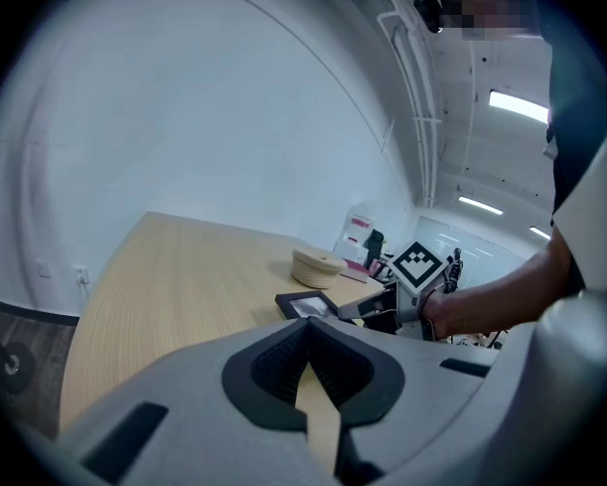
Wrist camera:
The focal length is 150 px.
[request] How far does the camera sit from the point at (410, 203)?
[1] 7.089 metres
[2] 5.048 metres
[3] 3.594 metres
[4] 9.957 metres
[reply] [3]
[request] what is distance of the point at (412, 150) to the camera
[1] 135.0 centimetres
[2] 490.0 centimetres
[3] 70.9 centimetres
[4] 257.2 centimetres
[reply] [4]
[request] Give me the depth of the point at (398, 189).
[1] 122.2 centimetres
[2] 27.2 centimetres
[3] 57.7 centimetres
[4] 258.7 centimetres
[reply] [4]
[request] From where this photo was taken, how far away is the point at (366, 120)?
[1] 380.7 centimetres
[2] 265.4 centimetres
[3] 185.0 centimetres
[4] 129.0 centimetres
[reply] [4]
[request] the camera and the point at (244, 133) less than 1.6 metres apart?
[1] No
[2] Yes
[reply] [2]
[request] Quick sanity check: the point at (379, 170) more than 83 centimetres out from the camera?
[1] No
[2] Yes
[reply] [2]
